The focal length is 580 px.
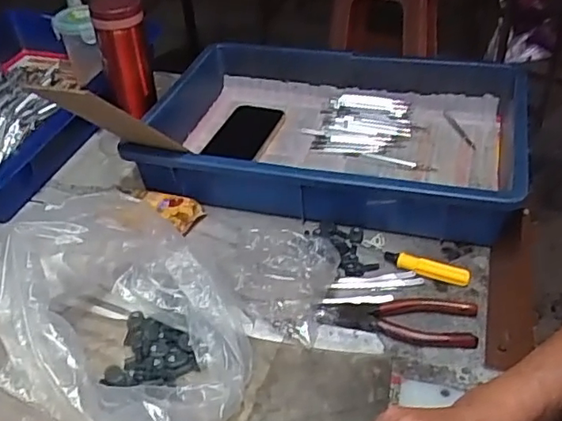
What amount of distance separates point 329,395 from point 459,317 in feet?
0.453

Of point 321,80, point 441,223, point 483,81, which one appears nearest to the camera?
point 441,223

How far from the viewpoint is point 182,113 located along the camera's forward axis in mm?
747

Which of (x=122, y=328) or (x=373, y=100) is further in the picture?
(x=373, y=100)

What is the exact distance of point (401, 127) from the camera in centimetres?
71.6

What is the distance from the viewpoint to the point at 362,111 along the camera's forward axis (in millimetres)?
733

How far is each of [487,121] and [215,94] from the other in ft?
1.173

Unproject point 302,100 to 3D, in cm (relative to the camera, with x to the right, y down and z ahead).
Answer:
(3.0, -14.9, 78.9)

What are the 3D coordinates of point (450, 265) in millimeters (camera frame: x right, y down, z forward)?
(159, 52, 545)

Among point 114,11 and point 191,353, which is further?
point 114,11

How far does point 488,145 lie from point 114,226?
43.4 cm

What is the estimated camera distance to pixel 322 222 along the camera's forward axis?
2.020 feet

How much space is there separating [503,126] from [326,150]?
21.2 centimetres

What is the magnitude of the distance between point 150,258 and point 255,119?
298 millimetres

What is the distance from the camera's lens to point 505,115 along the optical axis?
0.696m

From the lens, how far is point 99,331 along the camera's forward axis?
0.541 m

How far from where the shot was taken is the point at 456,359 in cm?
48.4

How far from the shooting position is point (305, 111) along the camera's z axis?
777mm

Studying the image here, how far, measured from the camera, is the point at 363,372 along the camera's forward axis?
48.0cm

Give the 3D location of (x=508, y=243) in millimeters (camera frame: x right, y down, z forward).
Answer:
(221, 32, 565)

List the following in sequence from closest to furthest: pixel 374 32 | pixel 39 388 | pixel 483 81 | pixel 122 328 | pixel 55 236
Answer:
pixel 39 388 < pixel 55 236 < pixel 122 328 < pixel 483 81 < pixel 374 32

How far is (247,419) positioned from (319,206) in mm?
239

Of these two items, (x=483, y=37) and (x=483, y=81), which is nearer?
(x=483, y=81)
